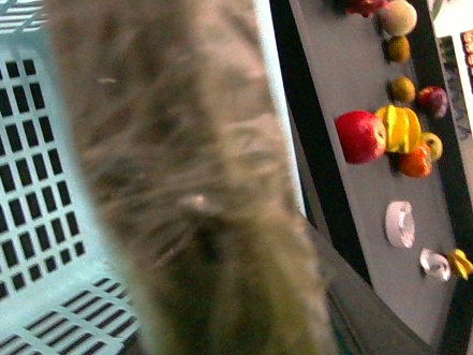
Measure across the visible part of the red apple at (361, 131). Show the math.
Real size ≈ 9.4 cm
Opposite edges: (356, 111), (370, 161)
Apparent size = √((370 − 356)² + (161 − 111)²) = 52 px
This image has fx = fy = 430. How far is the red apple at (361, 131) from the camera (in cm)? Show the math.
Distance = focal length × real size ÷ apparent size = 430 × 9.4 ÷ 52 = 77.7 cm
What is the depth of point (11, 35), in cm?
31.7
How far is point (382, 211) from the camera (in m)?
0.92
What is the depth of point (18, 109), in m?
0.33
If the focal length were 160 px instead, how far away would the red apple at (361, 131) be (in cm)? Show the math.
Distance = focal length × real size ÷ apparent size = 160 × 9.4 ÷ 52 = 28.9 cm
